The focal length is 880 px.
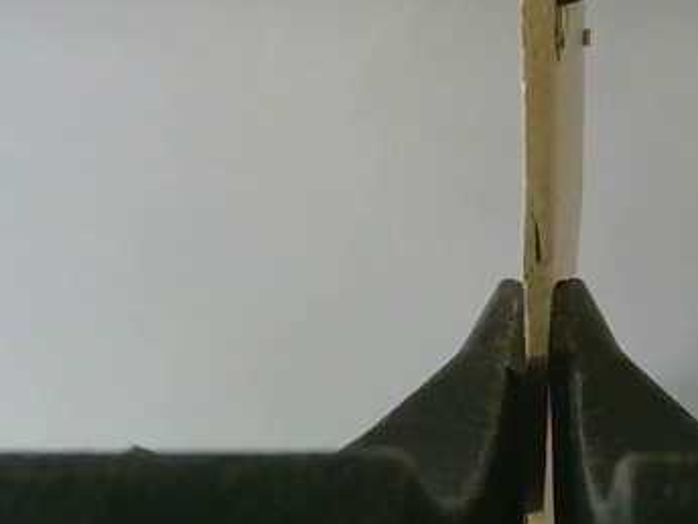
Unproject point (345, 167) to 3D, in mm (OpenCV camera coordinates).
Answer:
(0, -66, 629)

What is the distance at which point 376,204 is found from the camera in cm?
63.8

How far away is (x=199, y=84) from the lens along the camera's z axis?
2.011 ft

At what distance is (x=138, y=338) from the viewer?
676 mm

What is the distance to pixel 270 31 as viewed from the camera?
1.966 ft

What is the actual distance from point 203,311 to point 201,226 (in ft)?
0.209

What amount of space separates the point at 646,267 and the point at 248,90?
0.316 m

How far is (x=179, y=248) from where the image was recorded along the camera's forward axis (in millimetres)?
653

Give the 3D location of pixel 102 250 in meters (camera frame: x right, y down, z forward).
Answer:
(-0.163, -0.009, 0.655)

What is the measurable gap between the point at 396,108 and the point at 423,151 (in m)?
0.035

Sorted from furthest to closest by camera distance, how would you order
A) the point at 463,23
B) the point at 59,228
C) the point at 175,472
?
the point at 59,228, the point at 463,23, the point at 175,472

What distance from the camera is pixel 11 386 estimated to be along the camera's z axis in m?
0.692

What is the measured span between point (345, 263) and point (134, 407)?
186 mm

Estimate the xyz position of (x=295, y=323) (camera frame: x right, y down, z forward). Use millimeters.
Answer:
(-35, 44, 670)

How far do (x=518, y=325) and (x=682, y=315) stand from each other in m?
0.596

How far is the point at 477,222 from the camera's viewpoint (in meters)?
0.640

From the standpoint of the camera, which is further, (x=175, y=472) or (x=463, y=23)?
(x=463, y=23)

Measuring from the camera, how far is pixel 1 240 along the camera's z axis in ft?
2.147

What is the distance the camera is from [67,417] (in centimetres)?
69.9

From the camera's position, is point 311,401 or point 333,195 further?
point 311,401

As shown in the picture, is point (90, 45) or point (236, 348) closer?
point (90, 45)

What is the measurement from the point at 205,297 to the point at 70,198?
111mm

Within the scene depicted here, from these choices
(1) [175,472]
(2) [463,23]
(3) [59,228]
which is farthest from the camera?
(3) [59,228]
